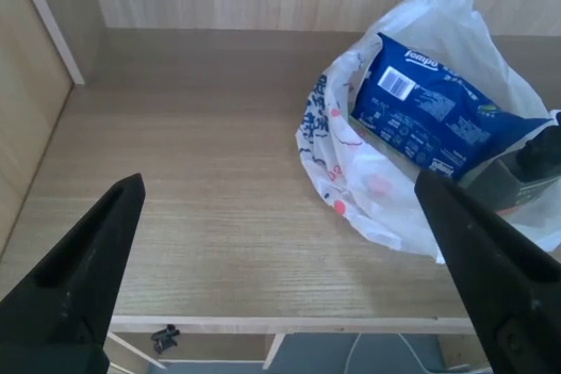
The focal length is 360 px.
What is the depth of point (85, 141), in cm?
43.5
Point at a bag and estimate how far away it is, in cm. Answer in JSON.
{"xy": [363, 185], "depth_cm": 34.3}
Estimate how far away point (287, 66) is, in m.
0.516
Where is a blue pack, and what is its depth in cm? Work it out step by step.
Position in the image: (422, 108)
Opposite edges: (417, 164), (462, 78)
Apparent span = sqrt((462 - 417)**2 + (164 - 78)**2) = 97 px
True span ~ 10.1 cm
Distance from the camera = focal length * true span / apparent span = 360 * 10.1 / 97 = 37.5 cm
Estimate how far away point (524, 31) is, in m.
0.577
